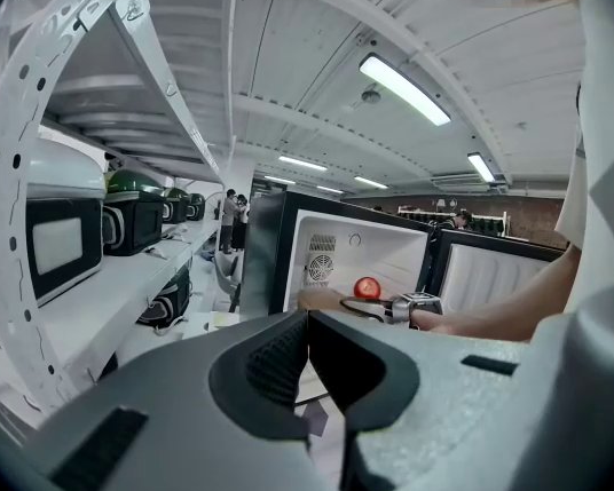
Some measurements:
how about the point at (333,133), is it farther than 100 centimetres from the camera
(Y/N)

Y.

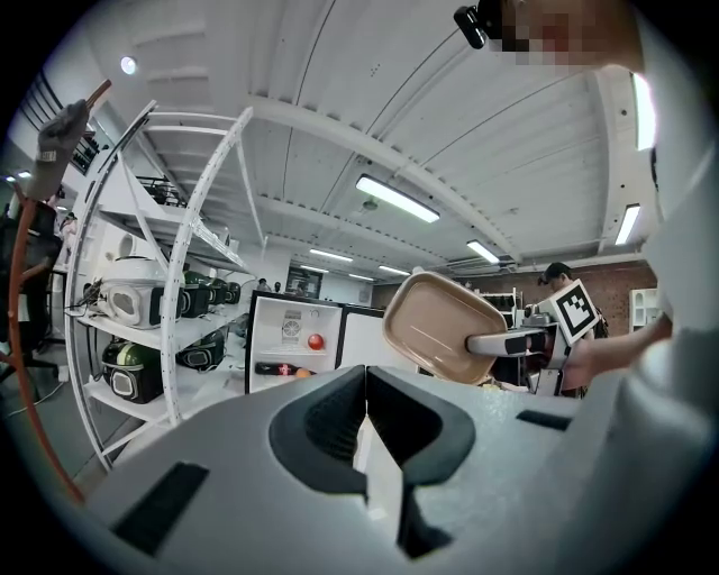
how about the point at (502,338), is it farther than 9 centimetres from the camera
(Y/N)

Y.

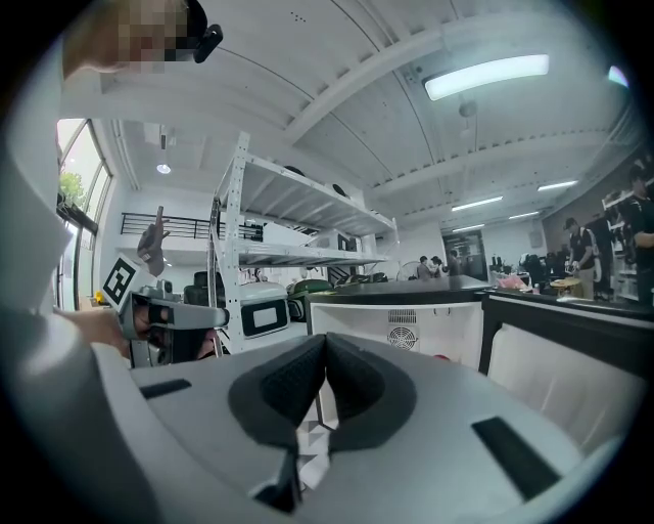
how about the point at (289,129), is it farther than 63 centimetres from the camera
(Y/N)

Y.

